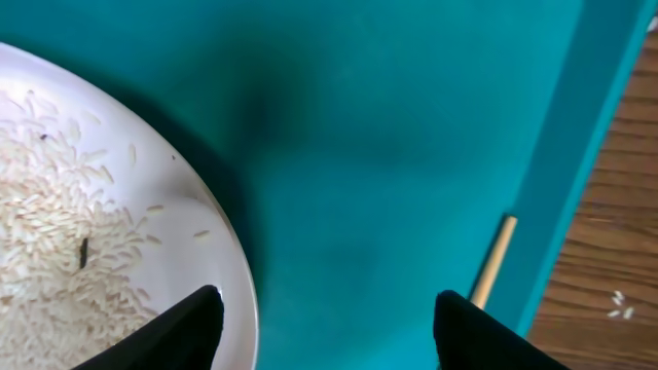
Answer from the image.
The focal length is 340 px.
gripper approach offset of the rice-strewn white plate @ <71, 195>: 3 cm
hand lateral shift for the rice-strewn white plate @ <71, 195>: 9 cm left
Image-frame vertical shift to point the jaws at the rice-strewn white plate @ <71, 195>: up
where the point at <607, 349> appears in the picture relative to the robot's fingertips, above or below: below
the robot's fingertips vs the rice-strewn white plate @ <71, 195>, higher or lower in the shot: lower
